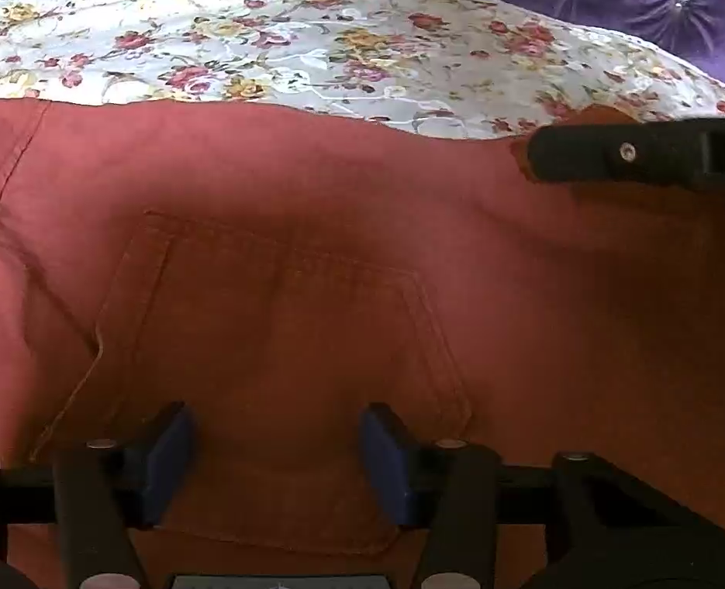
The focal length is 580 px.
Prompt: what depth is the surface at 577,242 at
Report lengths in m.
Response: 0.199 m

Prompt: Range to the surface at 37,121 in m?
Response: 0.190 m

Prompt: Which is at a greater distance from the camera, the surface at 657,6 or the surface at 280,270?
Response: the surface at 657,6

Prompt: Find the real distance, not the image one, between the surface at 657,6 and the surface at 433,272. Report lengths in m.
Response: 0.396 m

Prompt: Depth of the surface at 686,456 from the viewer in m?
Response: 0.152 m

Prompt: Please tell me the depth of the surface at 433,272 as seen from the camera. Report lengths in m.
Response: 0.186 m

